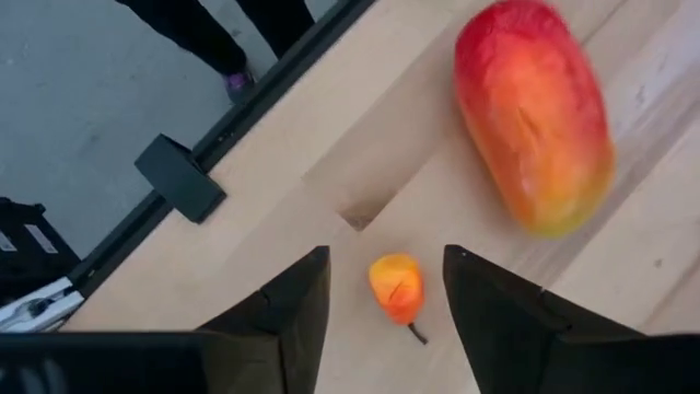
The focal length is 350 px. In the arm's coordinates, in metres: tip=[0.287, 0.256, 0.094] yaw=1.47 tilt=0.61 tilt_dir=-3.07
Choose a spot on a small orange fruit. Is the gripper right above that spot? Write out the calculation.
Small orange fruit: at (396, 287)
Spot straight below the gripper: (389, 267)
Offset right in the image ≈ 0.004 m
Offset up in the image ≈ -0.009 m
Image right, in the arm's axes = (cos(yaw), sin(yaw)) = (cos(1.47), sin(1.47)) = (0.101, 0.995)
Image up, in the arm's axes = (-sin(yaw), cos(yaw)) = (-0.995, 0.101)
Move = offset right × image right + offset up × image up = 0.004 × (0.101, 0.995) + (-0.009) × (-0.995, 0.101) = (0.009, 0.003) m
New position = tip + move = (0.287, 0.256) + (0.009, 0.003) = (0.296, 0.259) m
Distance to move = √(0.009² + 0.003²) = 0.009 m
Lined up (within 0.02 m)? 0.009 < 0.02, so yes
